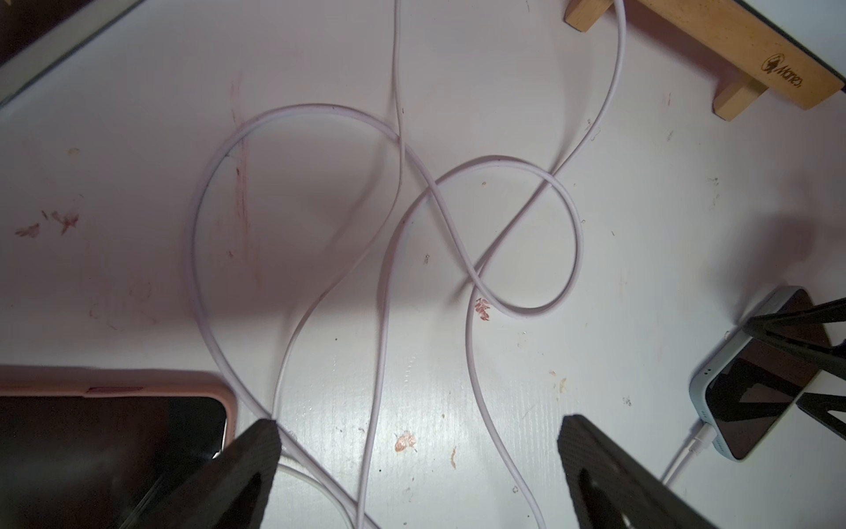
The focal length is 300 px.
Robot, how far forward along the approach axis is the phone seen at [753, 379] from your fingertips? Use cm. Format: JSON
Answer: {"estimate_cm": 11.4}
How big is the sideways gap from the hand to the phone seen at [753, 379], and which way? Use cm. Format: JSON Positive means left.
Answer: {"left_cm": -27.6}
